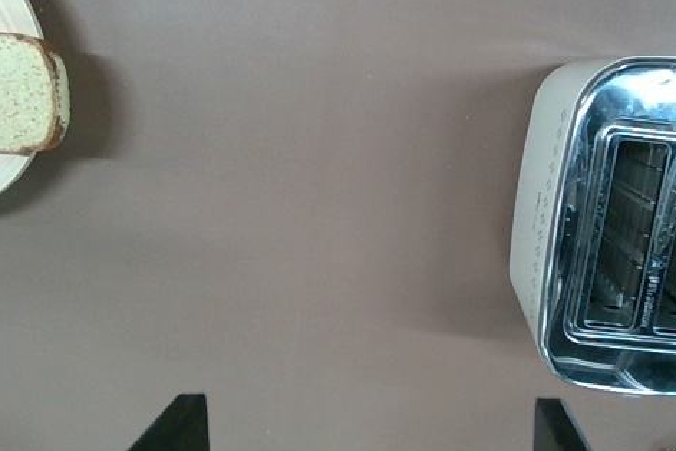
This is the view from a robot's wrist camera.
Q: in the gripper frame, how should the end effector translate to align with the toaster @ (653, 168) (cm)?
19.0 to the right, 6.0 up
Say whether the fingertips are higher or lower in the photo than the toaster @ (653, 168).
lower
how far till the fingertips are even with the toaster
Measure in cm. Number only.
25.0
